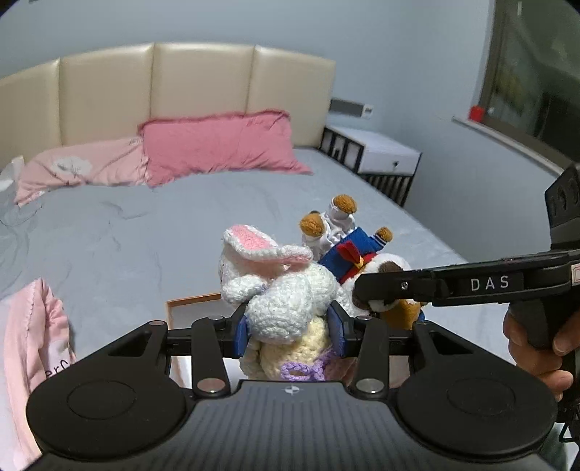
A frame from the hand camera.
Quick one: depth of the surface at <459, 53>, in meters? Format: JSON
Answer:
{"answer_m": 1.126}
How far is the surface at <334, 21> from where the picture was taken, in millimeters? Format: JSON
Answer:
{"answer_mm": 1062}
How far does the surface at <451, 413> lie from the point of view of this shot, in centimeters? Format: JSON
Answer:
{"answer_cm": 4.3}
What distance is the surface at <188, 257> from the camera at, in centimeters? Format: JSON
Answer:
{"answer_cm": 62.6}
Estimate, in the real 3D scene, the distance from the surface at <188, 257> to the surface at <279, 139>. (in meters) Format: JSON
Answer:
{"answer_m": 0.753}
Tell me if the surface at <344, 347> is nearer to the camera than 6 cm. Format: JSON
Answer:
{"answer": false}
